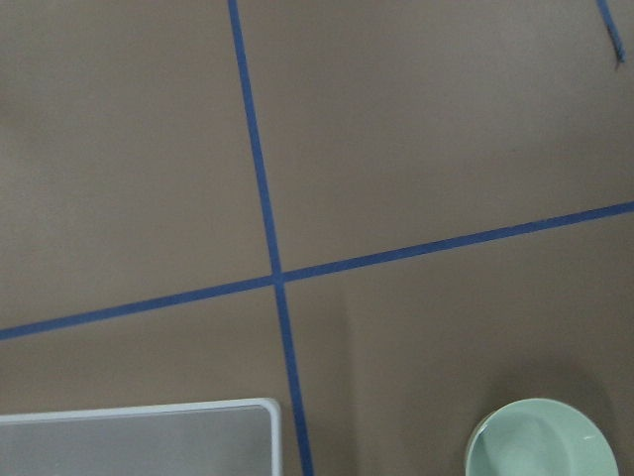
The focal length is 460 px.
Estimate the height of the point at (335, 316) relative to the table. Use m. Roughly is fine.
around 0.00 m
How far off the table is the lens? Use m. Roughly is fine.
around 0.42 m
